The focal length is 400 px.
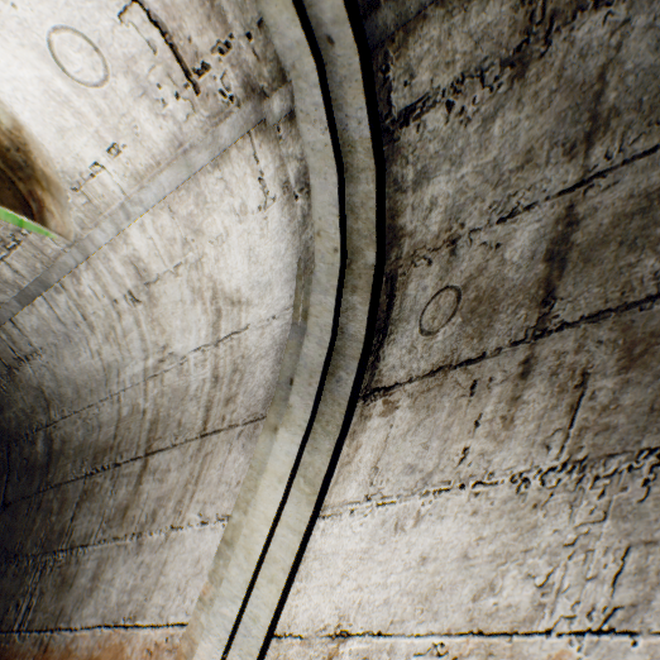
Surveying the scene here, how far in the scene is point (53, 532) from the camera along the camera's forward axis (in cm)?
173

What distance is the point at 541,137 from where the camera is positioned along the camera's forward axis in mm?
838

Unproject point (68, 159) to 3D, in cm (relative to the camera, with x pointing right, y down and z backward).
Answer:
(-67, -44, -109)

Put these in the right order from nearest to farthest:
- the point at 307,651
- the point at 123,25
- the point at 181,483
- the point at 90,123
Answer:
the point at 123,25, the point at 307,651, the point at 90,123, the point at 181,483

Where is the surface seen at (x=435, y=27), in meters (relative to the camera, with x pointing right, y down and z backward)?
(0.20, -0.57, -0.80)

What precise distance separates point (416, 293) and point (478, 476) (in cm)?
45

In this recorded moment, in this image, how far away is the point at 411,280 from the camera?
3.29ft

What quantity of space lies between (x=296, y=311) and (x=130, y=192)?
558 mm

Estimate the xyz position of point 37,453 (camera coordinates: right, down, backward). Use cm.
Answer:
(-136, 58, -189)

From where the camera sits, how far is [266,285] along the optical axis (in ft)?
3.97

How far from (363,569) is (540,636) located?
38cm

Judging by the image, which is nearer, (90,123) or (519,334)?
(519,334)

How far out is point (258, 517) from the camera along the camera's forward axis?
108cm

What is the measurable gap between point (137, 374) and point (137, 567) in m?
0.67

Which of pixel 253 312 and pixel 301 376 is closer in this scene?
pixel 301 376

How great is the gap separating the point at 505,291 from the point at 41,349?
5.63 feet

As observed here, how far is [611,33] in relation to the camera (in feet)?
2.45

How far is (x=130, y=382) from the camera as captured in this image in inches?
60.4

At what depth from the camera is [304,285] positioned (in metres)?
1.14

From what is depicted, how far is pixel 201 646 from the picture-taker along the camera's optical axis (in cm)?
106

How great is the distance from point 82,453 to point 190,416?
26.6 inches

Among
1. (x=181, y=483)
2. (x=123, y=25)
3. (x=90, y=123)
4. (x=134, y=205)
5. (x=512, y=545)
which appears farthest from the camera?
(x=181, y=483)

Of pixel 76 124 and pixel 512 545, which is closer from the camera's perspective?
pixel 512 545
